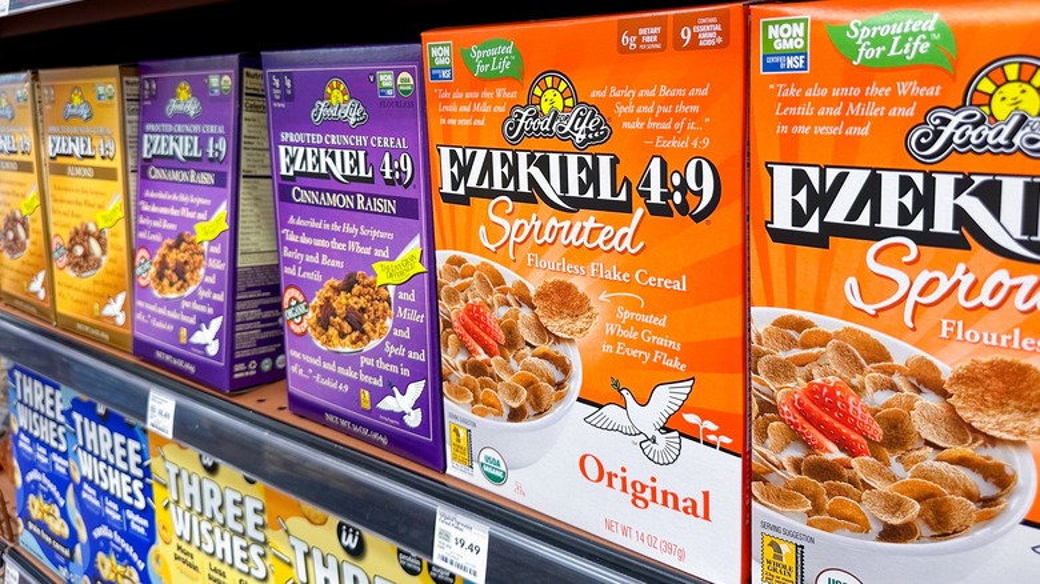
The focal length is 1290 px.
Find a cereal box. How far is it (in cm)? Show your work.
Pixel: (359, 243)
Opposite edges: (335, 51), (383, 447)
Size in pixels = √((383 - 335)² + (447 - 51)²) = 399 px
Actual size ≈ 22.0 cm
Depth = focal length × actual size / size in pixels = 1290 × 22.0 / 399 = 71.1 cm
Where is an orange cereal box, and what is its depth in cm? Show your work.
Pixel: (92, 196)
Opposite edges: (87, 68), (98, 340)
Size in pixels = √((98 - 87)² + (340 - 68)²) = 272 px
Actual size ≈ 20.0 cm
Depth = focal length × actual size / size in pixels = 1290 × 20.0 / 272 = 94.9 cm
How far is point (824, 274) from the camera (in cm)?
49.7
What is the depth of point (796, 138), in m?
0.497
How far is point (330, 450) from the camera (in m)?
0.742
